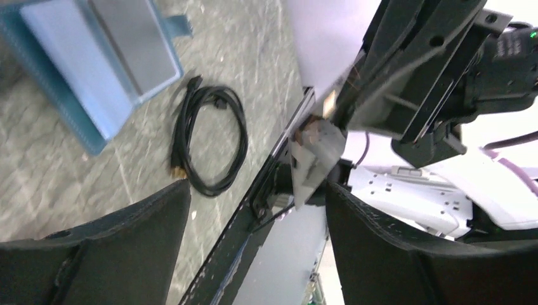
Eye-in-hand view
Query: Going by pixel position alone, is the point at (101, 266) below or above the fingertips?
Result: below
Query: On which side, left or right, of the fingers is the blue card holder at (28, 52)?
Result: left
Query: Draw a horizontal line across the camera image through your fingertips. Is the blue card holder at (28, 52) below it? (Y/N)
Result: N
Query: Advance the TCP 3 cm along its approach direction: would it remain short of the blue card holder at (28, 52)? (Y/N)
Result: Y
